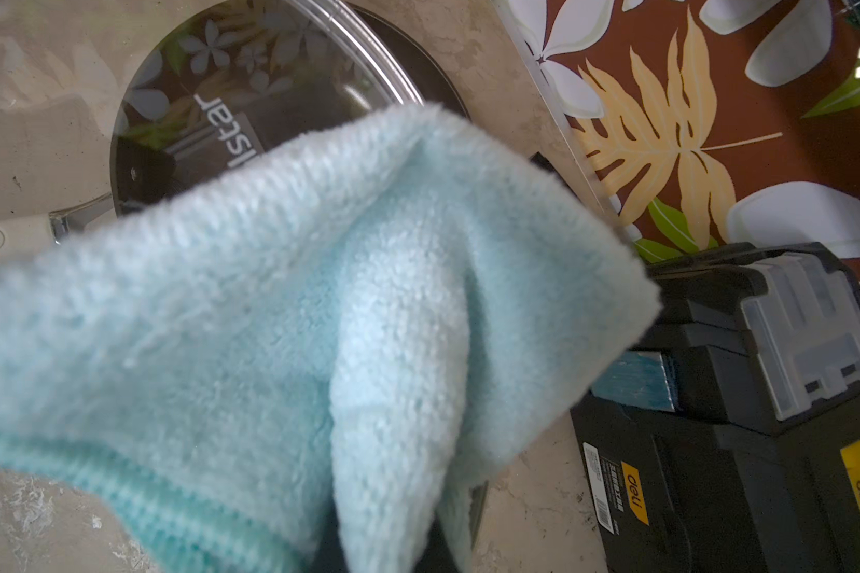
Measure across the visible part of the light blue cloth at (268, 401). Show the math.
Physical size ~ 10.0 cm
Edge pixels: (70, 485), (629, 249)
Apparent size = sqrt((629 - 70)**2 + (485 - 249)**2) = 607 px
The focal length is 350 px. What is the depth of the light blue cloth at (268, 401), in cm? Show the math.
Distance from the camera = focal length * physical size / apparent size = 350 * 10.0 / 607 = 5.8 cm
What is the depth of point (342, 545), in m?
0.062
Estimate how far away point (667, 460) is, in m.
0.300
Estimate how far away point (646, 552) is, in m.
0.337
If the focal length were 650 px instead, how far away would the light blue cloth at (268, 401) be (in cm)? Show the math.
Distance from the camera = focal length * physical size / apparent size = 650 * 10.0 / 607 = 10.7 cm
